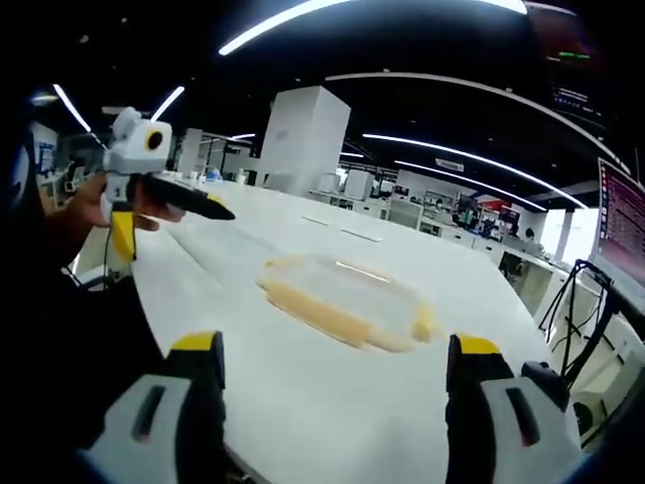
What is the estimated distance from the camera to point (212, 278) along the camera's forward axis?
0.23 meters

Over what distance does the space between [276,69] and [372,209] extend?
9.103 feet

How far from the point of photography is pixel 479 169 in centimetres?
458.1

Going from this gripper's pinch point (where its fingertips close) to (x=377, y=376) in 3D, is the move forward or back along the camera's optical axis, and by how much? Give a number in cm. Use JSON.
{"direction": "forward", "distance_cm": 2.1}

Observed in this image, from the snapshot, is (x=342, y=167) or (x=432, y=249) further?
(x=342, y=167)

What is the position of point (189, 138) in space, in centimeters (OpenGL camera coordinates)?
(-419.9, 311.8, -460.0)

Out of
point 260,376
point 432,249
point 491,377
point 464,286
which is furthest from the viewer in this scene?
point 432,249

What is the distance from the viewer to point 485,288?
1.325 ft

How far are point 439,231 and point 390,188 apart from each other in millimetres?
3062

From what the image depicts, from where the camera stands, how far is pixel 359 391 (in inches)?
5.14

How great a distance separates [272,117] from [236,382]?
13.862ft

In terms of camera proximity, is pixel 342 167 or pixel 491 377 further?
pixel 342 167

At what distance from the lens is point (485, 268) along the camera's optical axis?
0.60 m

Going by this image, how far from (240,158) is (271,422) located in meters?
5.86

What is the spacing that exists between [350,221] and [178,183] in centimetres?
72.4

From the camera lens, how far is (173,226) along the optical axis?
37.1 centimetres

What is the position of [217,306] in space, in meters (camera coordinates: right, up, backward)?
(-0.119, -0.063, -0.189)

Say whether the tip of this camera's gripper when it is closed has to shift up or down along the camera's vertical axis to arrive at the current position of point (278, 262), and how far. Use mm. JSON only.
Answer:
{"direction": "up", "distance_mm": 28}

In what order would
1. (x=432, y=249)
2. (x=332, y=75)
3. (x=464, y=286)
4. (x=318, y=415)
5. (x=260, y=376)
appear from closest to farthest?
(x=318, y=415) < (x=260, y=376) < (x=464, y=286) < (x=432, y=249) < (x=332, y=75)

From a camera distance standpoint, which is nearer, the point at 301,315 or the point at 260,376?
the point at 260,376

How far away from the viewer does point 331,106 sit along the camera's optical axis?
10.473ft

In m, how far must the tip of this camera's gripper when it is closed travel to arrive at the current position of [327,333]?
0.07

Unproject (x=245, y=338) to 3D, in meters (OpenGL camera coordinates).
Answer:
(-0.076, -0.081, -0.160)

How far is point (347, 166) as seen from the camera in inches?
211.76

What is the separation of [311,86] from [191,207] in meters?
3.78

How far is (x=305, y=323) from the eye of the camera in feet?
0.66

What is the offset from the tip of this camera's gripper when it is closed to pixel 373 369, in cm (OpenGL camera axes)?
(2.3, -5.0, -2.8)
